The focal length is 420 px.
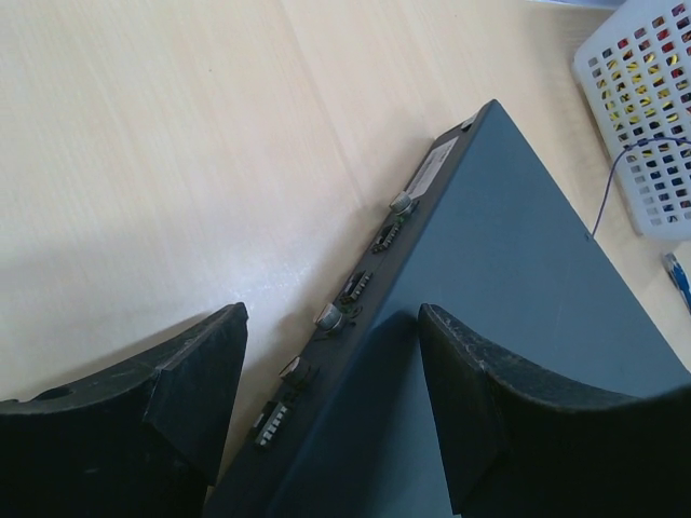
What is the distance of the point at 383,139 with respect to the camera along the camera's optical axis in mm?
225

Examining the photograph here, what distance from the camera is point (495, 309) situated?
0.179 metres

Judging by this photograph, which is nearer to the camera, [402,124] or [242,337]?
[242,337]

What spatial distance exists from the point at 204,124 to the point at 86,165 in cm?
4.7

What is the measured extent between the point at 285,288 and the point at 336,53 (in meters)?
0.129

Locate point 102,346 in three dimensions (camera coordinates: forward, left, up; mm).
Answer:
(131, 77, -26)

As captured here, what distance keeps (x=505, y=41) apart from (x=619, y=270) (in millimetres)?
216

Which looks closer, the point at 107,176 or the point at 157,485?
the point at 157,485

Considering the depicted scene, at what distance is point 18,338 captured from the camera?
11.9 cm

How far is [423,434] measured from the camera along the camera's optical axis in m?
0.143

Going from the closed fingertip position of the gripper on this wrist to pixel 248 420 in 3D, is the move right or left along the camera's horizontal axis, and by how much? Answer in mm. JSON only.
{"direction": "left", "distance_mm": 30}

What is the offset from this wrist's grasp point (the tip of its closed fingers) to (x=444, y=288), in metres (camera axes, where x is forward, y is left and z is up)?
(0.014, -0.043, 0.007)

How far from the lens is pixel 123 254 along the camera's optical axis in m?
0.140

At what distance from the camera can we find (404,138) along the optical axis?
0.235 m

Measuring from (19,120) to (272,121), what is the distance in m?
0.090

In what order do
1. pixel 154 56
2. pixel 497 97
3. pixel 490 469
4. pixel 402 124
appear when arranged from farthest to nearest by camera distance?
pixel 497 97 > pixel 402 124 > pixel 154 56 > pixel 490 469

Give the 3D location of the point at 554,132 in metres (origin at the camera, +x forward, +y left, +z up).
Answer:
(0.347, -0.170, 0.110)

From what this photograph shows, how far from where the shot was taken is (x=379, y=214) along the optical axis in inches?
8.35

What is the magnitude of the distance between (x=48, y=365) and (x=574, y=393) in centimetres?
13.6

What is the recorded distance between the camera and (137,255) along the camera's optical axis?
0.142 meters

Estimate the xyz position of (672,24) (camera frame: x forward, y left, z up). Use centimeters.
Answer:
(31.1, -24.0, 17.9)

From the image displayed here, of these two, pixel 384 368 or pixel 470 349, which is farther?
pixel 384 368

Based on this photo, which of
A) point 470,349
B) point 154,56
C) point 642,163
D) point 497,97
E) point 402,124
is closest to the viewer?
point 470,349

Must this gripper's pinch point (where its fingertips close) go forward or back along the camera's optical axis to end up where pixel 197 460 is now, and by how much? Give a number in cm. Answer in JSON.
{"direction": "back", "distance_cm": 4.8}

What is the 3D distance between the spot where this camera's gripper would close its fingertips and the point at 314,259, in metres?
0.040

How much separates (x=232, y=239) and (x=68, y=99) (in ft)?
0.231

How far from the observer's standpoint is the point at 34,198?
0.128 m
